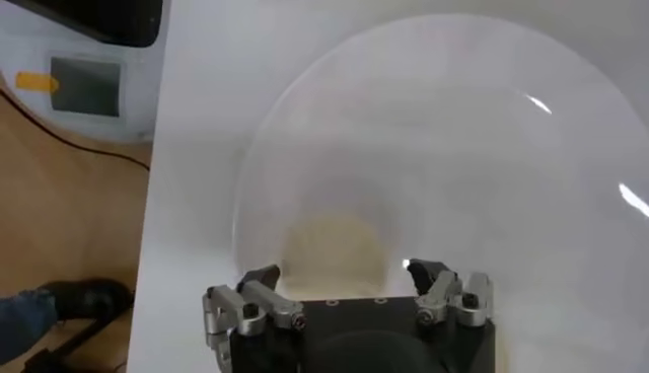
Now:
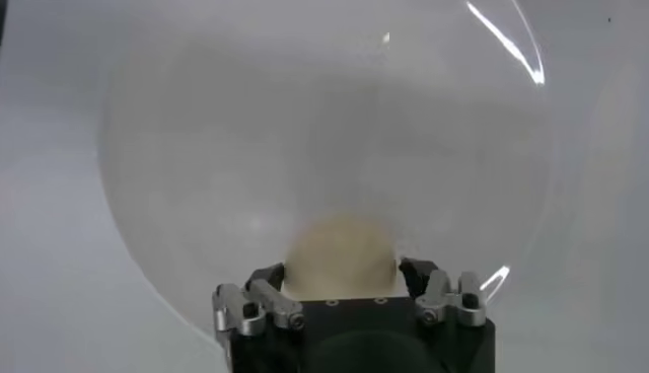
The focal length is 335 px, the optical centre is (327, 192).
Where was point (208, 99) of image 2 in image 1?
[317, 205]
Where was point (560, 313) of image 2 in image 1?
out of view
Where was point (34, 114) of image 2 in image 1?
[174, 226]
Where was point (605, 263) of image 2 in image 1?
out of view
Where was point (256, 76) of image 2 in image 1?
[358, 180]
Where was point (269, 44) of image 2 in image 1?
[369, 151]
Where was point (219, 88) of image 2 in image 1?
[327, 194]
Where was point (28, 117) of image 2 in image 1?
[170, 229]
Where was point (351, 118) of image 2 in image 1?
[447, 211]
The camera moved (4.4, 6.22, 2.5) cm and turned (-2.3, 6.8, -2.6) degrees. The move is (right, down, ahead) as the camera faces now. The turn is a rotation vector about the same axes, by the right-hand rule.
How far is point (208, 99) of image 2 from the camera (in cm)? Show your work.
Match in image 1: (317, 205)
Lens distortion: small
Without the rotation = (317, 205) rotated by (2.3, -6.8, 2.6) degrees = (277, 190)
Disparity in y = 190 - 99 = 91 px
Pixels from centre = 190 - 192 = -2 px
Depth = (focal length * move down - pixels from centre * move ahead) / disparity = (335 * 6.22 - (-2) * 2.5) / 91 = (2083.7 - (-5)) / 91 = 2088.7 / 91 = 23.0 cm
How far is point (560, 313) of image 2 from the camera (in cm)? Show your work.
Match in image 1: out of view, so can't triangulate
Depth by eye ~ 27.7 cm
